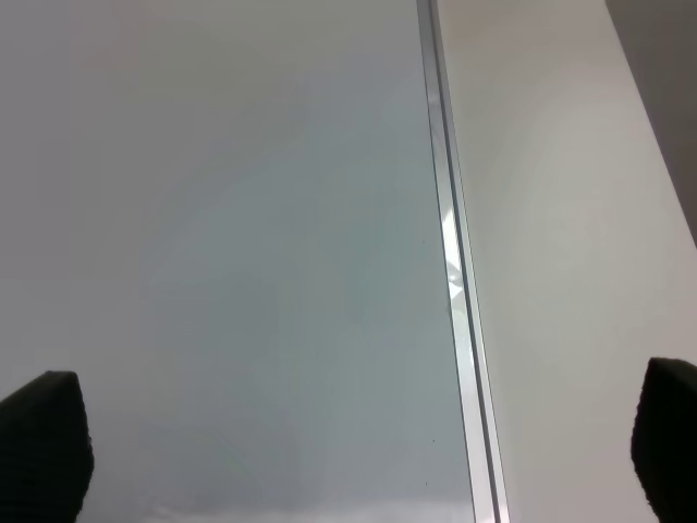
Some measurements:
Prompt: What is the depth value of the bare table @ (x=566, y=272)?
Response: 476 millimetres

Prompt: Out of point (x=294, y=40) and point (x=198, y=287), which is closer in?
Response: point (x=198, y=287)

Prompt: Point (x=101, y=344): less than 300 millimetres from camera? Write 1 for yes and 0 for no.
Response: 0

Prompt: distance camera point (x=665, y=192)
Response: 525 millimetres

